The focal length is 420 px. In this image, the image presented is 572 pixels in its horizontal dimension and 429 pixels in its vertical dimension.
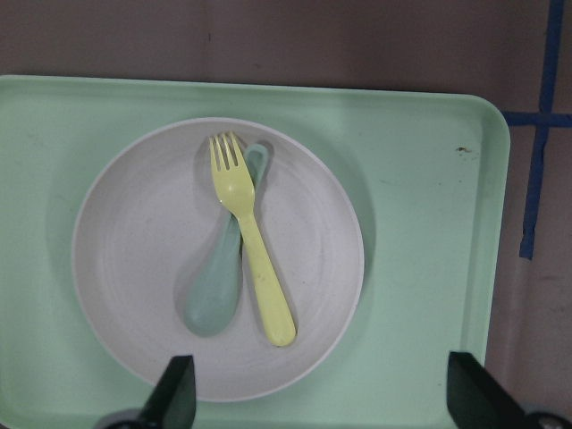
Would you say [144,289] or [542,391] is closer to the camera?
[144,289]

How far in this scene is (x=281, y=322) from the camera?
11.98 inches

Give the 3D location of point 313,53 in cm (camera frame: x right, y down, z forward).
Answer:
(1.8, -11.4, 29.4)

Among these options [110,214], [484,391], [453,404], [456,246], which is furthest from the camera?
[456,246]

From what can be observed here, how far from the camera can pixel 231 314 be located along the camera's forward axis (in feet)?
1.029

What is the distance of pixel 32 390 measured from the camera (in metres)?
0.319

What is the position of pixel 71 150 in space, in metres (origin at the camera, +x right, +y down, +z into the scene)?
(-0.155, -0.046, 0.297)

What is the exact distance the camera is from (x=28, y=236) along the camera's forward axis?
0.304 m

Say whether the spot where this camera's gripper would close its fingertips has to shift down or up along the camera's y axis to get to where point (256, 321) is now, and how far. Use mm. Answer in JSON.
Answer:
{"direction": "down", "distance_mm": 24}

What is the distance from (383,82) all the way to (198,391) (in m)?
0.270

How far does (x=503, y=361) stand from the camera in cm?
32.7

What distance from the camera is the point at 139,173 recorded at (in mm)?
290

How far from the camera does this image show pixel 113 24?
28.8cm

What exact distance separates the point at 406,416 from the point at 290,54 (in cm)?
29.2

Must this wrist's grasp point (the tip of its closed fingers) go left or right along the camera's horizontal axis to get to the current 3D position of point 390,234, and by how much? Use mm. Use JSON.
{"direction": "right", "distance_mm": 65}

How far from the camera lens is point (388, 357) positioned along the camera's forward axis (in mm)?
324

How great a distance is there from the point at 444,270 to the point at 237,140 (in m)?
0.182

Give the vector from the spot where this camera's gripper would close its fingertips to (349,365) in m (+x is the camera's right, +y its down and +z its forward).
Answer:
(0.037, 0.060, 0.164)

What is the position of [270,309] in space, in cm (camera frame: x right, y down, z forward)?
(-1.3, 6.9, 30.2)

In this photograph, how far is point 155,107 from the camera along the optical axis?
0.967 ft

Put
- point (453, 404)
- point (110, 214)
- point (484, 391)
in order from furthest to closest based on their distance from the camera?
point (110, 214) → point (453, 404) → point (484, 391)

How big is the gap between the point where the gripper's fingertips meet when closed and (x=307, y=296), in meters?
0.155

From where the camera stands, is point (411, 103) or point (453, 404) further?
point (411, 103)

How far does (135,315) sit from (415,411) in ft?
0.759

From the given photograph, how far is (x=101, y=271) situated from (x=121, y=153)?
8.9 centimetres

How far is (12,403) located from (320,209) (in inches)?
11.05

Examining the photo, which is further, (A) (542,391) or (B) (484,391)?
(A) (542,391)
